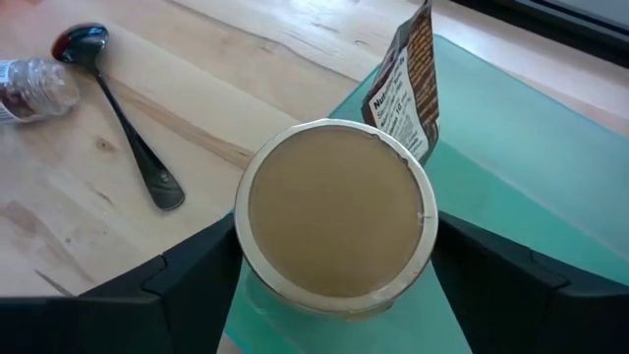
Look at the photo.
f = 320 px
The jar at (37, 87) lies, in relation to the brown snack packet, on the left side of it in the image.
Vertical direction in the photo, the brown snack packet to the tan-lidded cup: down.
To place the jar at the tan-lidded cup, the robot would have to move it horizontally to the right in the image.
the depth move for the jar to reach the tan-lidded cup, relative to the camera, is closer
Relative to the tan-lidded cup, the brown snack packet in camera depth is farther.
